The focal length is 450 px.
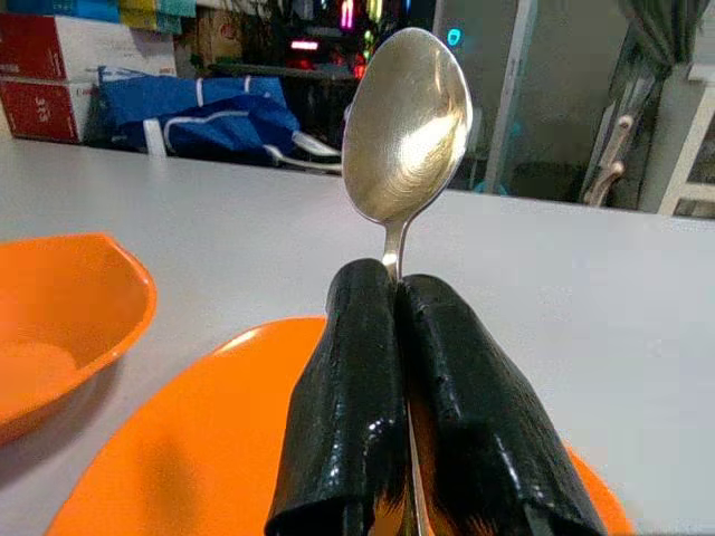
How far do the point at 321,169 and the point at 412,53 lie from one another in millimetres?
604

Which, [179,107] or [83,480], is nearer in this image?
[83,480]

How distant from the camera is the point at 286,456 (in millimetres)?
60

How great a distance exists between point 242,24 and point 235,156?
0.58 m

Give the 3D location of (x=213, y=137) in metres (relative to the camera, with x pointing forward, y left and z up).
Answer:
(0.726, 0.231, 0.201)

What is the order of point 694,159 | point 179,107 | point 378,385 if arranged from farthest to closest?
point 694,159
point 179,107
point 378,385

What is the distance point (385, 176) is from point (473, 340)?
0.07 meters

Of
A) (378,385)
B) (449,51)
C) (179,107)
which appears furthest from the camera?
(179,107)

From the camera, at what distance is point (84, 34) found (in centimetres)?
76.6

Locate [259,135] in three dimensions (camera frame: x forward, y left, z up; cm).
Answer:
(74.7, 16.2, 21.1)

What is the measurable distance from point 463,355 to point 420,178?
68 millimetres

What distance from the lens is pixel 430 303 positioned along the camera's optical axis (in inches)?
3.13

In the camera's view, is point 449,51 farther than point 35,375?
No

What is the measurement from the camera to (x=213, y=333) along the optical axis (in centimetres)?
28.5

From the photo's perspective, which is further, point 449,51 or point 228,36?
point 228,36

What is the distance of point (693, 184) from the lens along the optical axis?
136.9 centimetres

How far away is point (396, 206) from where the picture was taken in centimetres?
12.5

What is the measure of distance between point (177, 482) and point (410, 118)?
0.17 metres

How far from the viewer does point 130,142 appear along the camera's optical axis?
29.94 inches

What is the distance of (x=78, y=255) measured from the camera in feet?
0.90

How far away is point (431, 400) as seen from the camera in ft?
0.21

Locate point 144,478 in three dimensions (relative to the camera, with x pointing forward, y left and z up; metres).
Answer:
(0.182, 0.086, -0.087)

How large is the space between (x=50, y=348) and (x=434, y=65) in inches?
9.99
